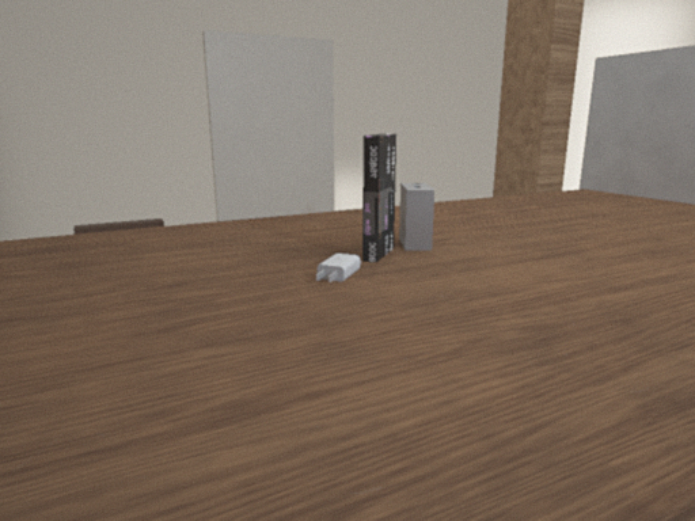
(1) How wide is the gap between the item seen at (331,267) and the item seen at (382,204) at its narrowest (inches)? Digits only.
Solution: 1.3
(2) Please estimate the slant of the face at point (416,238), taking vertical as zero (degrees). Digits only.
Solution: 0
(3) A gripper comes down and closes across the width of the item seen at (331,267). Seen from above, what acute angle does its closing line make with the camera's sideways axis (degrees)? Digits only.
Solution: 22
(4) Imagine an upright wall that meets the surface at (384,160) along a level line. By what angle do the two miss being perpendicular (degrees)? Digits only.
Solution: 90
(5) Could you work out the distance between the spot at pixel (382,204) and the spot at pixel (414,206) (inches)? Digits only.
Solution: 2.4
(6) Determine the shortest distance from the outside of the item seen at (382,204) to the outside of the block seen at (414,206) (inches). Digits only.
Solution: 0.5
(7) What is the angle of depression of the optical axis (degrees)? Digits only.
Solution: 16
